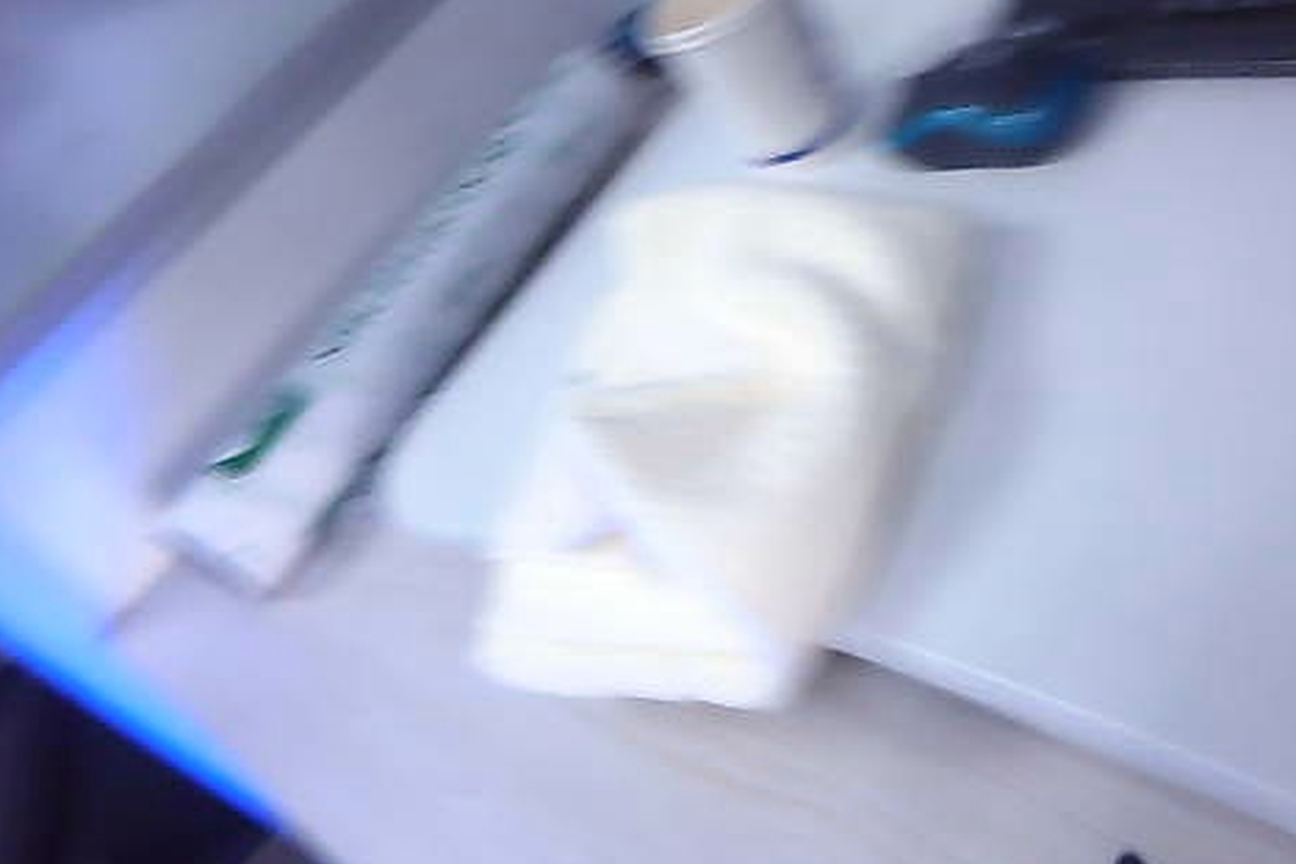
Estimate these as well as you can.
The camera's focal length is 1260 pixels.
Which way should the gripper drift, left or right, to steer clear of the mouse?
left
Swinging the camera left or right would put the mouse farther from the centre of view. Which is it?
left
